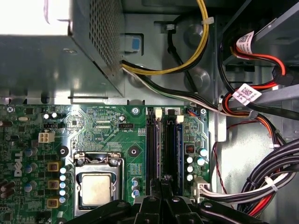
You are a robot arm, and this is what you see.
Prompt: Between the processor socket seen at (96, 189) and pixel (114, 73), what's the distance?
Response: about 121 mm

Prompt: Please tell me the depth of the processor socket seen at (96, 189) as seen from the camera.
Response: about 189 mm

Prompt: Which is further off, pixel (101, 23) or pixel (141, 26)?
Response: pixel (141, 26)

